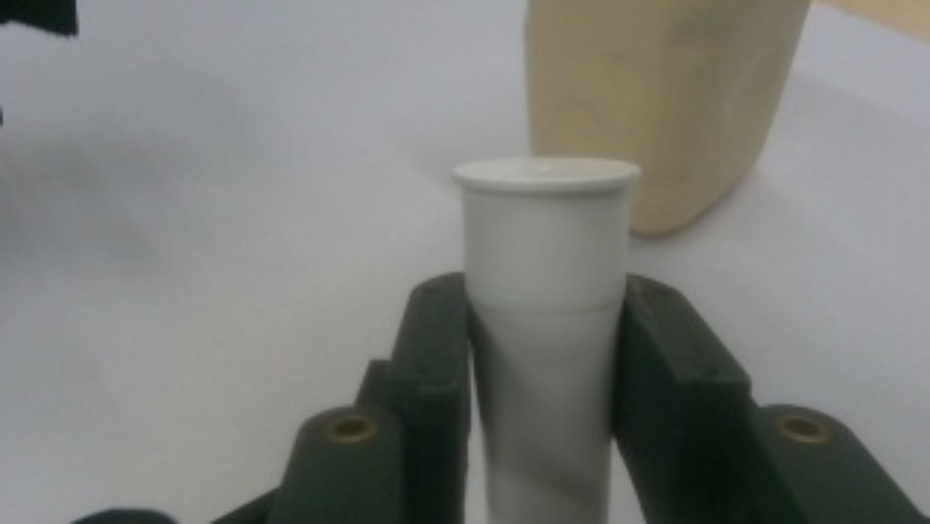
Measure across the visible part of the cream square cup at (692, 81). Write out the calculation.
Real size ≈ 9.9 cm
Opposite edges: (527, 81), (785, 81)
Size in the image = 785 - 527 = 258 px
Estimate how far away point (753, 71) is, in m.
0.222
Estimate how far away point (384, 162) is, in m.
0.315
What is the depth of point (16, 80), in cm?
38.3
